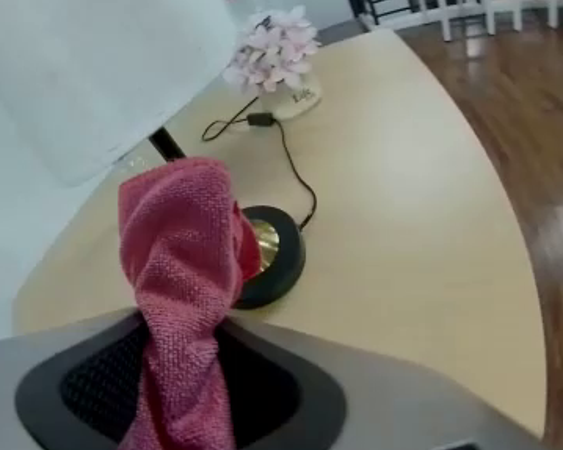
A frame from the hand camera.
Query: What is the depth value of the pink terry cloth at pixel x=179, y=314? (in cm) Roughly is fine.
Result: Around 9 cm
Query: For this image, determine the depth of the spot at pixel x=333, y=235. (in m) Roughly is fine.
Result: Around 0.28 m
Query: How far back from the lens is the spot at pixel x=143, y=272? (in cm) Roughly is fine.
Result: Around 9 cm
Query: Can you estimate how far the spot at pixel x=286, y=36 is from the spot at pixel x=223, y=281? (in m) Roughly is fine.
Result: Around 0.39 m
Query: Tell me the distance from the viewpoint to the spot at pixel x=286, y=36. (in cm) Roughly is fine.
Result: Around 32 cm
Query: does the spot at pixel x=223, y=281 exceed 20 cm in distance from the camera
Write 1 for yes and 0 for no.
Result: 0
